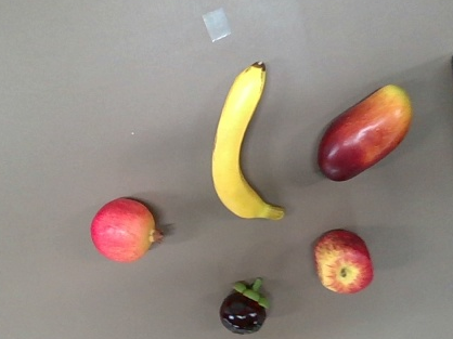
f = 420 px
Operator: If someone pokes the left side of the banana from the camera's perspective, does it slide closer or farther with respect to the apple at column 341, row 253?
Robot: closer
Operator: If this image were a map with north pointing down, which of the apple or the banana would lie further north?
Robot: the apple
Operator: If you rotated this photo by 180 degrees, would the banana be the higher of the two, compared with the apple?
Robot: no
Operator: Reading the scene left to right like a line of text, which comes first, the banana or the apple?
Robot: the banana
